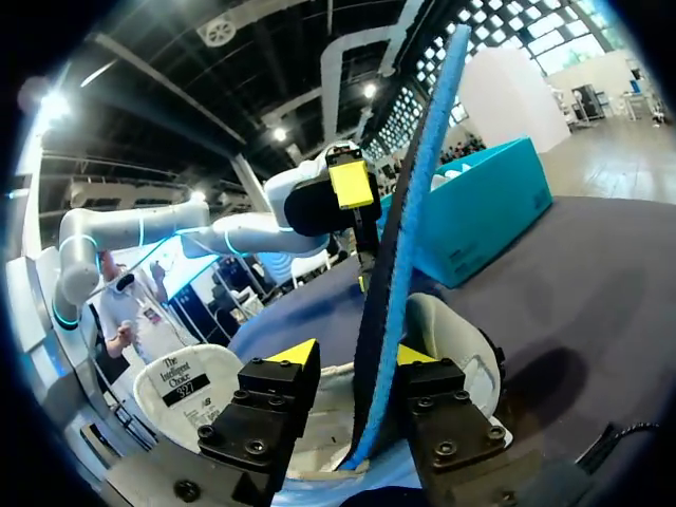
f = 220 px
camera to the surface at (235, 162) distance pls 590.5 cm.
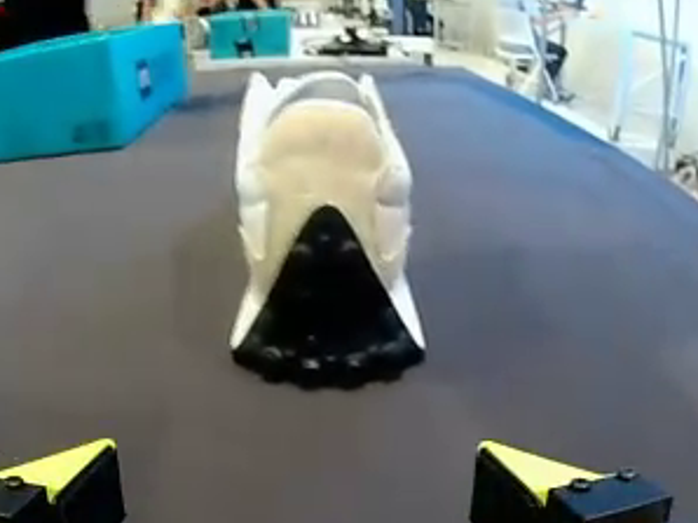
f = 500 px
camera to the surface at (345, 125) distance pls 18.7 cm.
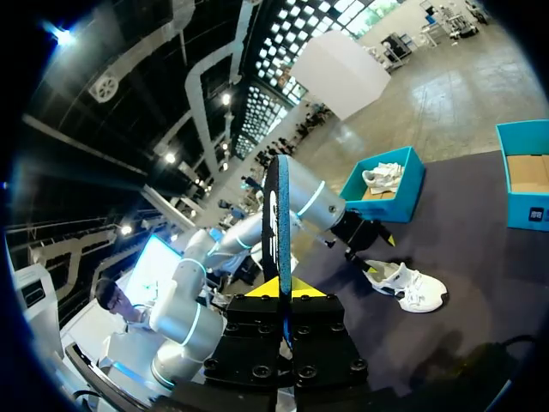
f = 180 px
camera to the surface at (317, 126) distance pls 688.6 cm.
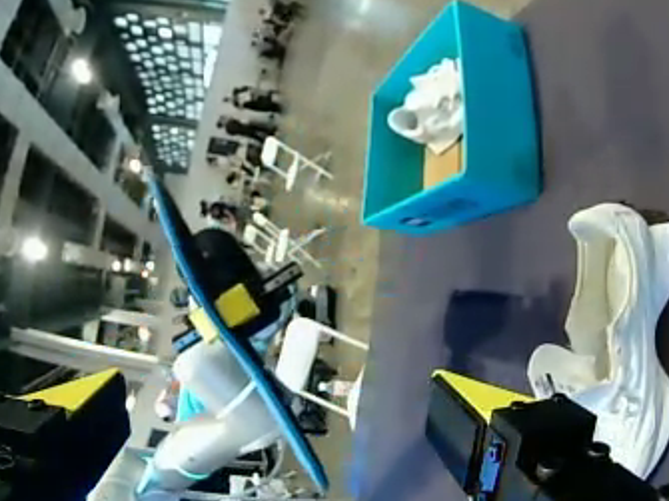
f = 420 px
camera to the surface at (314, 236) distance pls 474.7 cm.
